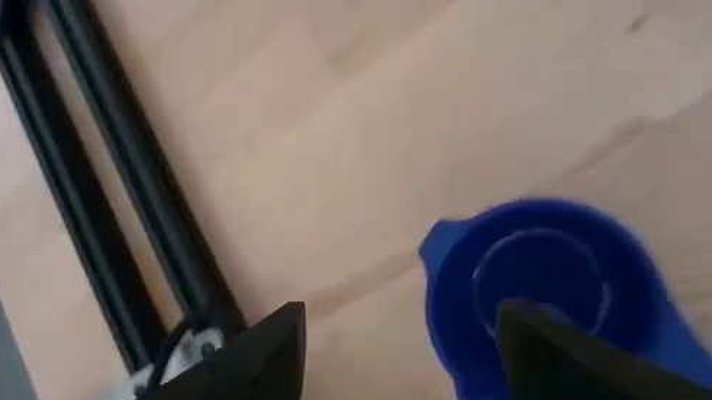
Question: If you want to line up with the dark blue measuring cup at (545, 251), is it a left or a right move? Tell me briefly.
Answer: Right, no doubt.

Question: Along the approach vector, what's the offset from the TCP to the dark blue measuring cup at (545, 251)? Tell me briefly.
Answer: Around 2.0 inches forward.

